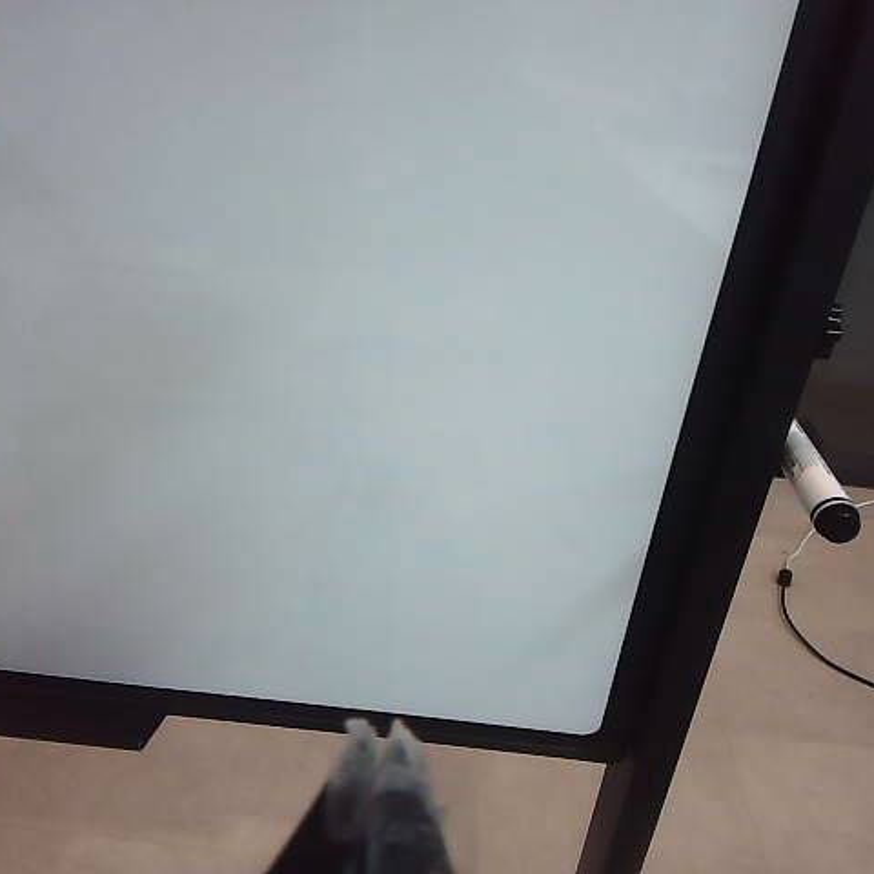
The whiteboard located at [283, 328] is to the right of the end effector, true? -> No
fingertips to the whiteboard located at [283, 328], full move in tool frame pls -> Left: 64 millimeters / down: 54 millimeters / forward: 239 millimeters
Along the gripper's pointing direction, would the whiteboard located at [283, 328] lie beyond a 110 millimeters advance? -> Yes
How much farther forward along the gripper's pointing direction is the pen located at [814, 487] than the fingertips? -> Approximately 193 millimeters
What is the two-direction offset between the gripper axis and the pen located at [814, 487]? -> Right: 138 millimeters / down: 96 millimeters
